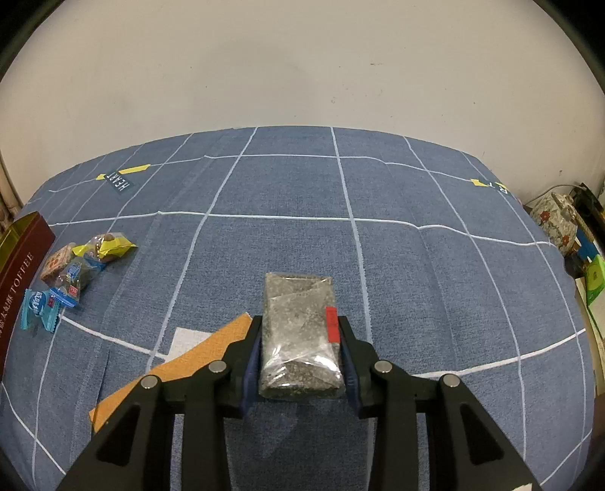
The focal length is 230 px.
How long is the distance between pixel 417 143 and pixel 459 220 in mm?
207

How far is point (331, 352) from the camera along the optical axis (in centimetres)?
9.2

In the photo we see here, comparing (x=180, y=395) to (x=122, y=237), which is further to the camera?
(x=122, y=237)

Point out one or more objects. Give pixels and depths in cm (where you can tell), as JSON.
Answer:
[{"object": "blue checked cloth", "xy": [416, 283], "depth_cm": 14.7}, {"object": "floral ceramic pot", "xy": [556, 223]}]

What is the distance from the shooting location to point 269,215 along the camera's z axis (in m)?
0.19

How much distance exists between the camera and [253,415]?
0.10 m

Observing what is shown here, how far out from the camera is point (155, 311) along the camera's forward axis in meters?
0.13

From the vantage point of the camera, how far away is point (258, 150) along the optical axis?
0.941ft

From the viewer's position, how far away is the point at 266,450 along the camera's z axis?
84 millimetres

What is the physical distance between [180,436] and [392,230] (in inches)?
8.19

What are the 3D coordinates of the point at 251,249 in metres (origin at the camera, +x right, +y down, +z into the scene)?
(-0.034, -0.009, 0.168)

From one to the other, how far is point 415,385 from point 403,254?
11.4cm

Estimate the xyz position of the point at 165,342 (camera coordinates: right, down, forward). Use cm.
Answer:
(-8.2, 5.0, 12.0)

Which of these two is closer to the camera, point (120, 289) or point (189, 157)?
point (120, 289)

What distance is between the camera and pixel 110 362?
4.11 inches

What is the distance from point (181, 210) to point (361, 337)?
0.635 ft

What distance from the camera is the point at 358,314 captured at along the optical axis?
0.439 ft

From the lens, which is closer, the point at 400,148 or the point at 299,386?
the point at 299,386
